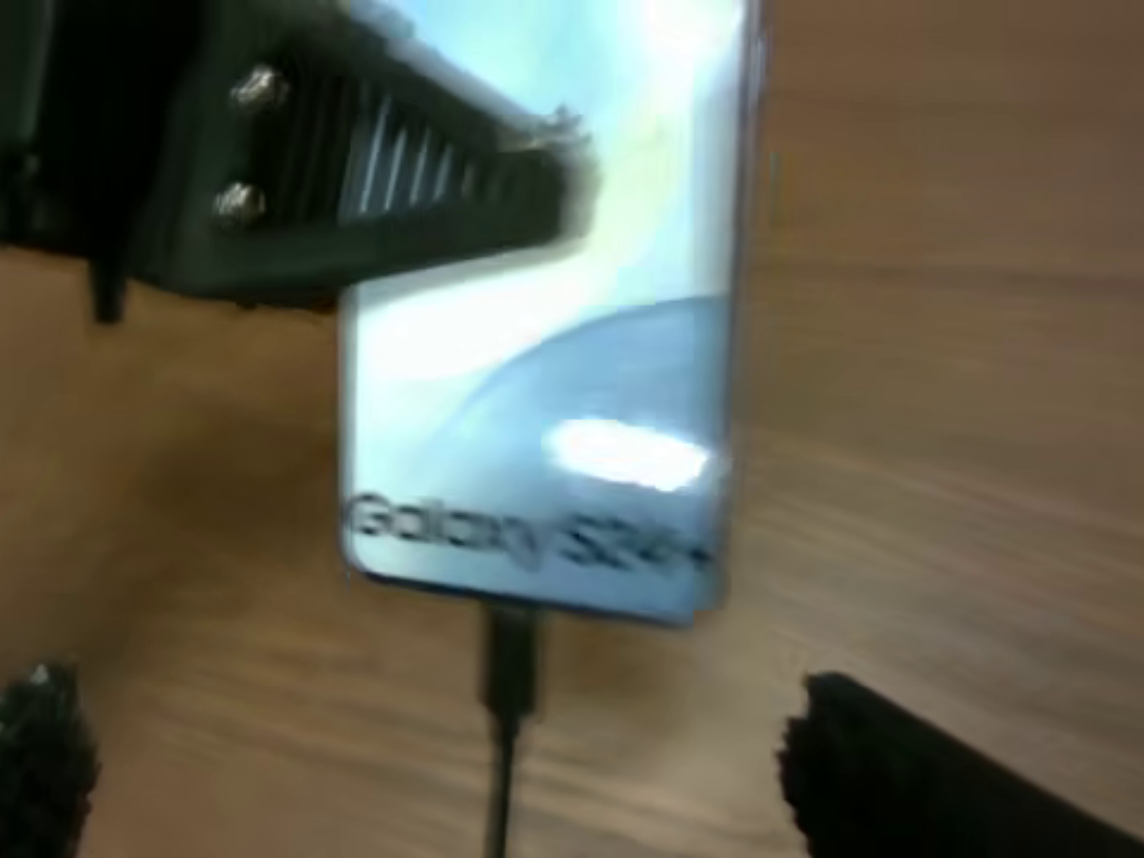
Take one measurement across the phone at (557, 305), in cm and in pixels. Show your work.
True span ≈ 7.1 cm
Opposite edges: (347, 297), (732, 313)
Span in pixels = √((732 - 347)² + (313 - 297)²) = 385 px
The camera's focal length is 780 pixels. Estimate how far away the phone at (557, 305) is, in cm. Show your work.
Depth = focal length · true span / span in pixels = 780 · 7.1 / 385 = 14.4 cm
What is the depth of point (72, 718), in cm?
8.8
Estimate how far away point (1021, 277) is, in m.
0.34
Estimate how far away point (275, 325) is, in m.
0.45
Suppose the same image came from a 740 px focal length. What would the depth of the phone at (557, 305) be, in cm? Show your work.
Depth = focal length · true span / span in pixels = 740 · 7.1 / 385 = 13.6 cm
